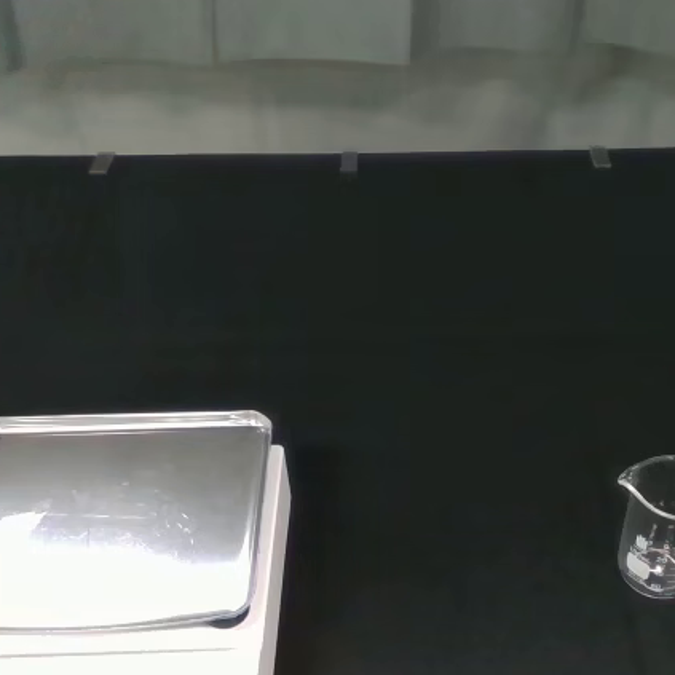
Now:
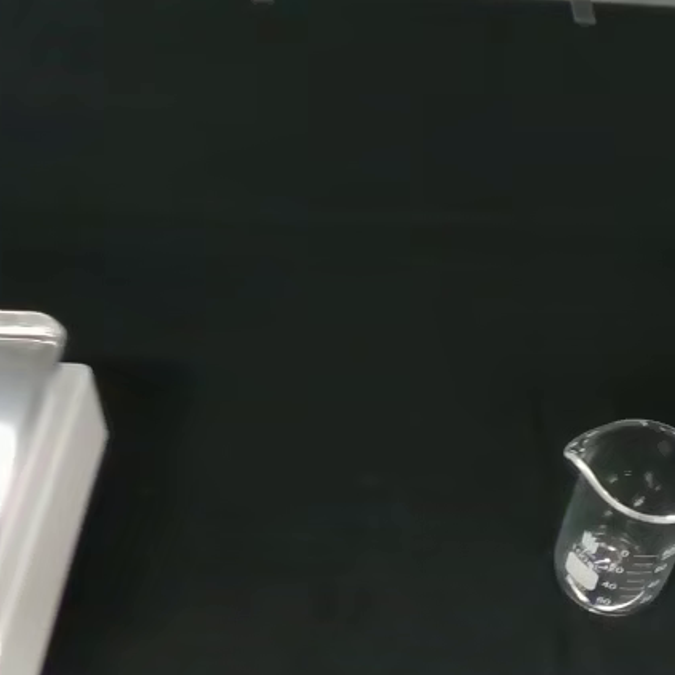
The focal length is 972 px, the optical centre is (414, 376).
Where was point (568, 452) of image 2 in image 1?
[620, 480]
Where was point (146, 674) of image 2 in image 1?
[344, 649]
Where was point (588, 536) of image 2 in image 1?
[639, 538]
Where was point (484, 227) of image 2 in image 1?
[541, 331]
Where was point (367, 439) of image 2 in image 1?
[473, 488]
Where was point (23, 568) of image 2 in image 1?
[267, 574]
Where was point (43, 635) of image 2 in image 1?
[275, 625]
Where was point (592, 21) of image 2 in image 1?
[608, 165]
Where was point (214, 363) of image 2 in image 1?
[357, 442]
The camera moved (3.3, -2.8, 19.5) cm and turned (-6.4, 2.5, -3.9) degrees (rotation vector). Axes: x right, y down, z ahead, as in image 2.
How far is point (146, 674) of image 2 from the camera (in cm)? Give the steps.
In image 1: (344, 649)
Lens distortion: small
Without the rotation = (344, 649) rotated by (6.4, -2.5, 3.9) degrees = (289, 529)
Parallax in y = 529 - 674 = -145 px
Pixels from centre = 529 - 376 = 153 px
Depth = (focal length * move down - pixels from centre * move ahead) / parallax = (972 * (-2.8) - 153 * 19.5) / (-145) = (-2721.6 - 2983.5) / (-145) = -5705.1 / (-145) = 39.3 cm
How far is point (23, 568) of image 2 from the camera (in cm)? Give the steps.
In image 1: (267, 574)
Lens distortion: small
Without the rotation = (267, 574) rotated by (6.4, -2.5, 3.9) degrees = (217, 452)
Parallax in x = 217 - 23 = 194 px
Pixels from centre = 217 - 414 = -197 px
Depth = (focal length * move right - pixels from centre * move ahead) / parallax = (972 * 3.3 - (-197) * 19.5) / 194 = (3207.6 - (-3841.5)) / 194 = 7049.1 / 194 = 36.3 cm
